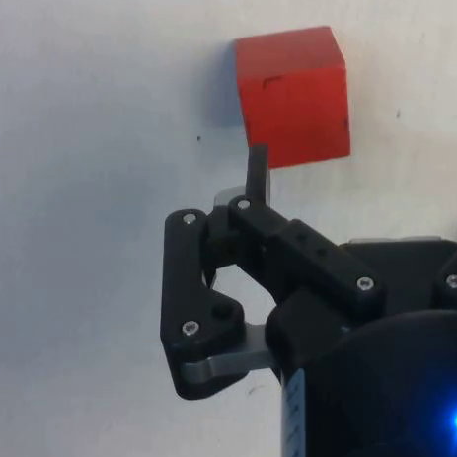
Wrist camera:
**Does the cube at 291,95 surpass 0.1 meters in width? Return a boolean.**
False

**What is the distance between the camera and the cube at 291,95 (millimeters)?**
268 millimeters.

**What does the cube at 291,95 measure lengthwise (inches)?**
2.7 inches.

